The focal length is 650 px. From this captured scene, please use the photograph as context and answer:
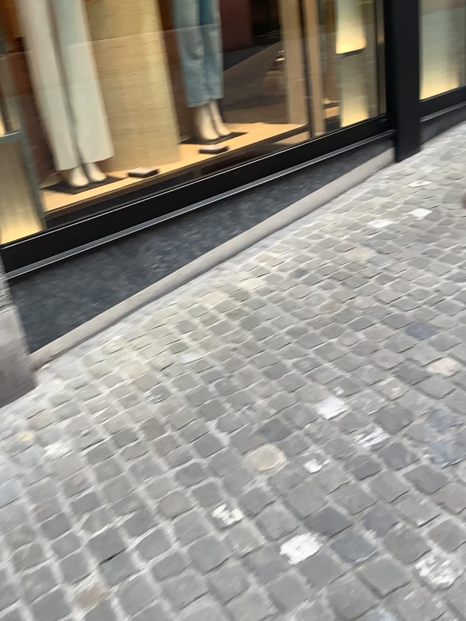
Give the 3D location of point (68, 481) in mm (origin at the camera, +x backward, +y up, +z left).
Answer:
(-2082, -544, 523)

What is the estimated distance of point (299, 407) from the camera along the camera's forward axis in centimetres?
223

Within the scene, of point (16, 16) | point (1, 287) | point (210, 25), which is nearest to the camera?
point (1, 287)

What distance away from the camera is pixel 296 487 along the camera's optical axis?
1908mm

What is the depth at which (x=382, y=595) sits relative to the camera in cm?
157

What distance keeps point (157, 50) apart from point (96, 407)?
6.32 feet

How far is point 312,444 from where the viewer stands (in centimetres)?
205

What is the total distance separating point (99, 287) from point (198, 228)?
59cm

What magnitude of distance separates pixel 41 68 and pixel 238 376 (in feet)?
5.73

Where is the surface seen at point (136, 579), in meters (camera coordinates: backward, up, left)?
(-1.72, -0.70, 0.25)

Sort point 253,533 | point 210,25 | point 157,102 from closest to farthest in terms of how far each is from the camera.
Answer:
1. point 253,533
2. point 157,102
3. point 210,25

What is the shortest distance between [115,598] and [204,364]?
3.36 feet

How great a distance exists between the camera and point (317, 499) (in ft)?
6.09

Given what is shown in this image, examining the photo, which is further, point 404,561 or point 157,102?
point 157,102

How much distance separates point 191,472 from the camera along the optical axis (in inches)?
80.1

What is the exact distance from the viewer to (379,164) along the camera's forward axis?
4.05 m

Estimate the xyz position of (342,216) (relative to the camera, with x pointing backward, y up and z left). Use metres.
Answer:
(-3.54, 0.51, -0.59)

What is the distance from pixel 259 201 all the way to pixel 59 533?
6.66 ft

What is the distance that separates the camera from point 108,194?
2872 millimetres

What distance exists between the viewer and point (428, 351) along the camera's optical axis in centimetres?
236

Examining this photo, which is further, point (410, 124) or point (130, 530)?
point (410, 124)

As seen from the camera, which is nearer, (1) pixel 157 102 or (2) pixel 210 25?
(1) pixel 157 102

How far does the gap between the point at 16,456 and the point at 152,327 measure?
2.77 feet
